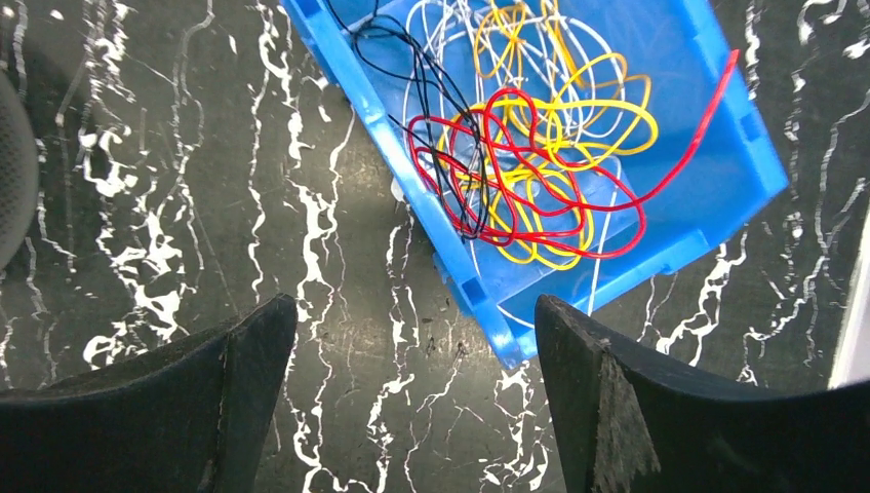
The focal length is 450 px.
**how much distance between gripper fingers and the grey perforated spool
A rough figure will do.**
I estimate 0.28 m.

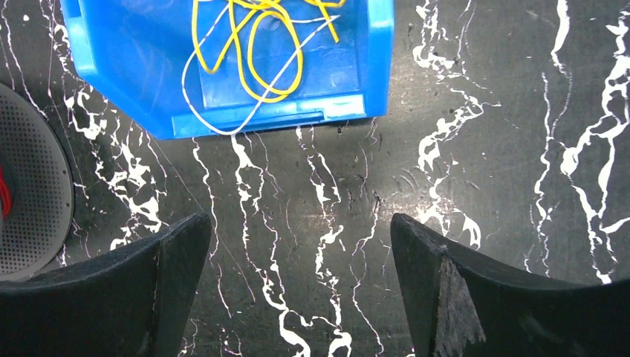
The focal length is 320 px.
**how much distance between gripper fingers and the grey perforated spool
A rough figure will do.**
I estimate 0.30 m.

